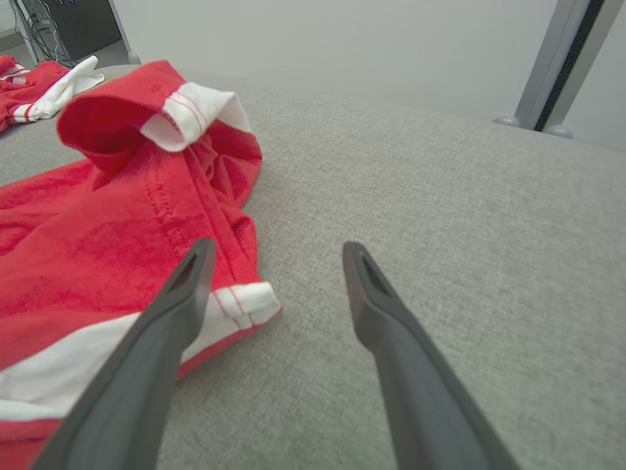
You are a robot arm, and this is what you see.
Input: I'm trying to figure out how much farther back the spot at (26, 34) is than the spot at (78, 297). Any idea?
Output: approximately 136.1 cm
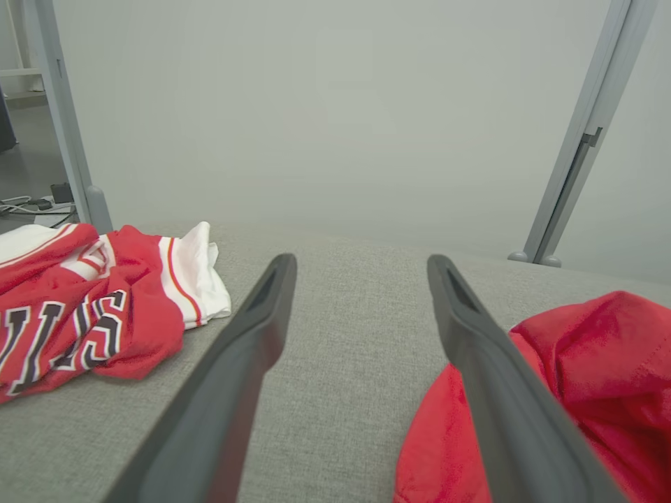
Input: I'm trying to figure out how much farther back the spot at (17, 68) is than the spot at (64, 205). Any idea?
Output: approximately 133.0 cm
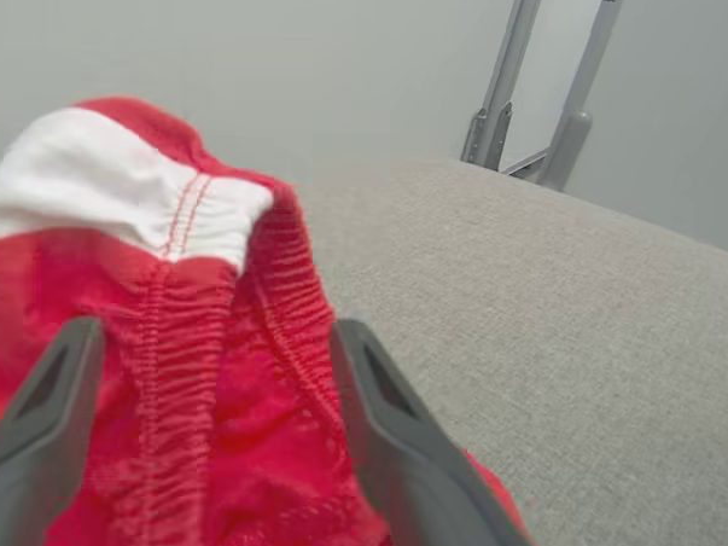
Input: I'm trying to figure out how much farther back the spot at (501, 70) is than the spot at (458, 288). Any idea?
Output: approximately 78.5 cm
